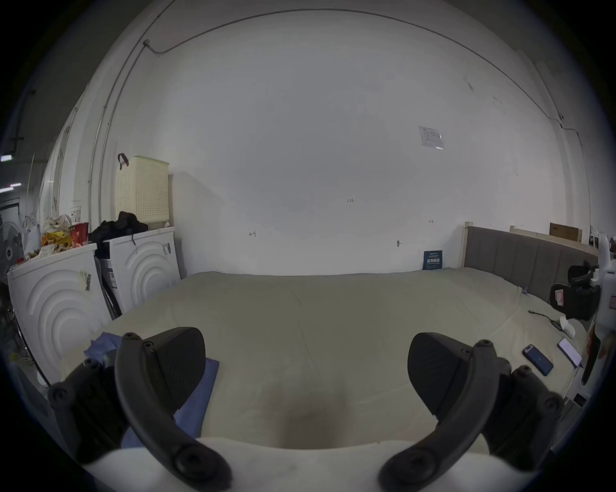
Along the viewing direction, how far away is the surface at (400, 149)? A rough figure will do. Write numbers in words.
one hundred two centimetres
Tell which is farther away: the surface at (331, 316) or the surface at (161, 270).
the surface at (161, 270)
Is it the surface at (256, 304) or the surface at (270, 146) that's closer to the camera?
the surface at (256, 304)
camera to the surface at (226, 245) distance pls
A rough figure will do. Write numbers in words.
one hundred nineteen centimetres
